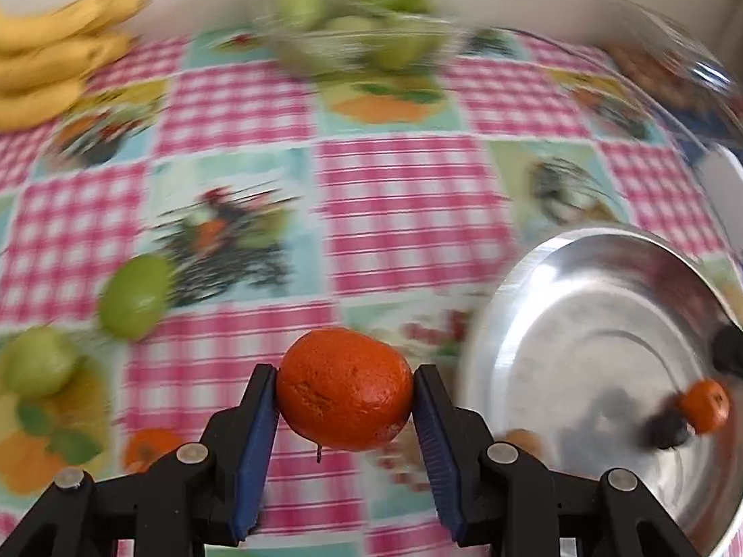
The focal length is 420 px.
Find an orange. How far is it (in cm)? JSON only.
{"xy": [342, 383], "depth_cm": 10.4}
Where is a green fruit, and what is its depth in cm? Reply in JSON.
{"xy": [135, 298], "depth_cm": 19.8}
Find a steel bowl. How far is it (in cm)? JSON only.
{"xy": [600, 325], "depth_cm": 22.6}
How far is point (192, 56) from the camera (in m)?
0.36
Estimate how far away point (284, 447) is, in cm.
19.2
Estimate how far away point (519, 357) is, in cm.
21.5
